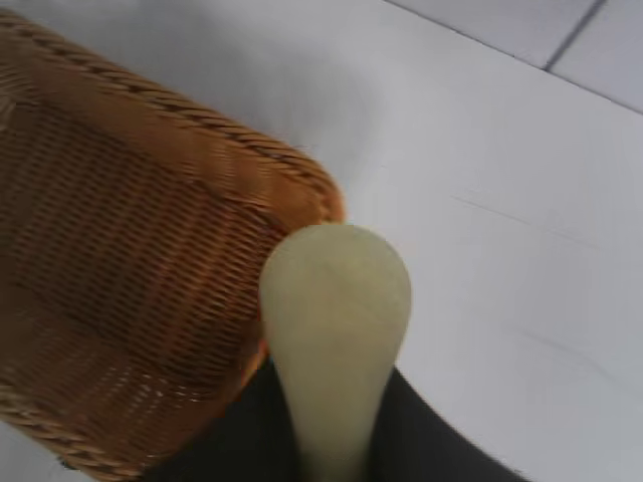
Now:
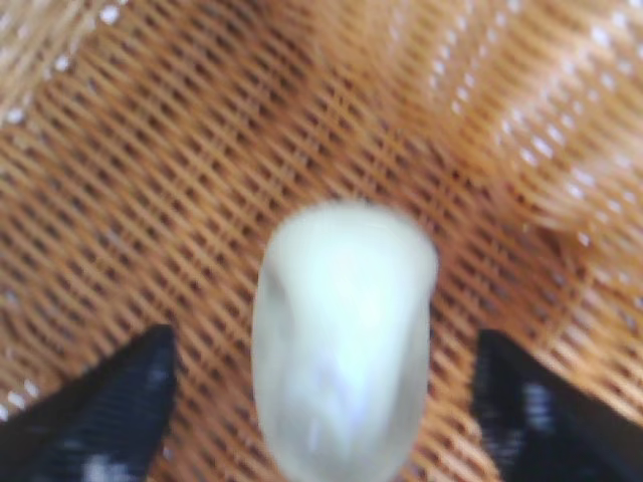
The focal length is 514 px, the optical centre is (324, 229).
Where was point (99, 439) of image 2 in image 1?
on the gripper
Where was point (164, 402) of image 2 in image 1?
on the gripper
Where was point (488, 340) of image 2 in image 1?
on the gripper
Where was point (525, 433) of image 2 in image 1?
on the gripper
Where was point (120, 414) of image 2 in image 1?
on the gripper
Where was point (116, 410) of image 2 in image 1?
on the gripper
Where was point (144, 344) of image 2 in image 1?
on the gripper
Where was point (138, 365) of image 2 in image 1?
on the gripper
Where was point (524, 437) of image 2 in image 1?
on the gripper
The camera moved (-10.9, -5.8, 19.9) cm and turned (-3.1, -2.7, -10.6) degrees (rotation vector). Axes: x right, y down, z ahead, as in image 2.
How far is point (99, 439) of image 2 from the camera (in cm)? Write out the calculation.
In image 1: it moves with the camera, so can't triangulate
Estimated depth: about 8.4 cm
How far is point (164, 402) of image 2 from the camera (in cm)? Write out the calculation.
In image 1: it moves with the camera, so can't triangulate
Estimated depth: about 11.4 cm
